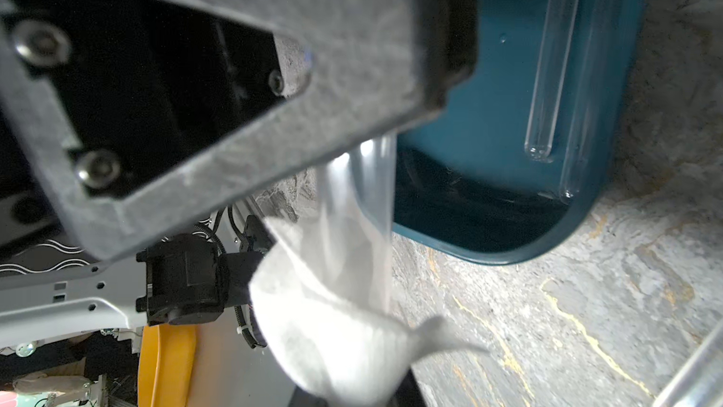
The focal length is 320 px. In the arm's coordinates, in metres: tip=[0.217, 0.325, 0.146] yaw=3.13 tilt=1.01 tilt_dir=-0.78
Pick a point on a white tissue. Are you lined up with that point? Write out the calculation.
White tissue: pixel (344, 348)
Spot straight below the gripper: (545, 297)
Error right in the image ≈ 0.016 m (measured in the arm's xy plane; from this camera angle, the point appears left of the landing spot)
Error up in the image ≈ 0.010 m (measured in the arm's xy plane; from this camera angle, the point appears below the landing spot)
Image right, in the arm's axes = (cos(yaw), sin(yaw)) = (cos(3.13), sin(3.13)) = (-1.000, 0.012)
Image up, in the arm's axes = (-sin(yaw), cos(yaw)) = (-0.012, -1.000)
Move = error right × image right + error up × image up = 0.016 × (-1.000, 0.012) + 0.010 × (-0.012, -1.000) = (-0.016, -0.010) m
Target = tip + move = (0.217, 0.325) + (-0.016, -0.010) = (0.201, 0.315) m
Distance to move = √((-0.016)² + (-0.010)²) = 0.019 m
Lined up (within 0.02 m)? 0.019 < 0.02, so yes
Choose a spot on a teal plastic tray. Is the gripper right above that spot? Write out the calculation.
Teal plastic tray: pixel (502, 169)
Spot straight below the gripper: (545, 297)
Error right in the image ≈ -0.018 m
Error up in the image ≈ 0.072 m
Image right, in the arm's axes = (cos(yaw), sin(yaw)) = (cos(3.13), sin(3.13)) = (-1.000, 0.012)
Image up, in the arm's axes = (-sin(yaw), cos(yaw)) = (-0.012, -1.000)
Move = error right × image right + error up × image up = -0.018 × (-1.000, 0.012) + 0.072 × (-0.012, -1.000) = (0.017, -0.072) m
Target = tip + move = (0.217, 0.325) + (0.017, -0.072) = (0.234, 0.253) m
Distance to move = √(0.017² + (-0.072)²) = 0.074 m
Lined up (within 0.02 m)? 0.074 ≥ 0.02, so no
